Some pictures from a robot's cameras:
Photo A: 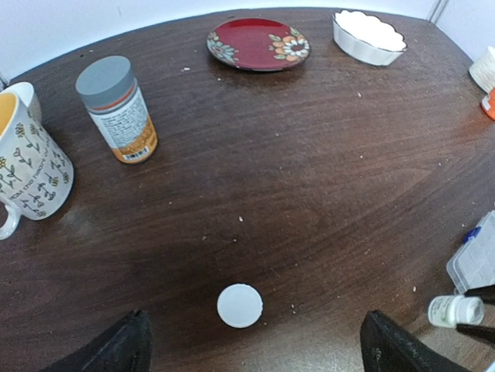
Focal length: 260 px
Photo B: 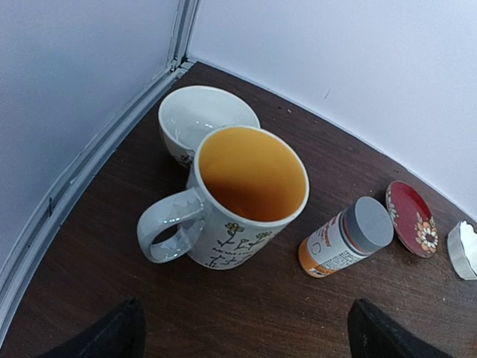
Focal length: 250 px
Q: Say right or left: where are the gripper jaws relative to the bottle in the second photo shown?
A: left
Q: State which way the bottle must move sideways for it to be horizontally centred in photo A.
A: right
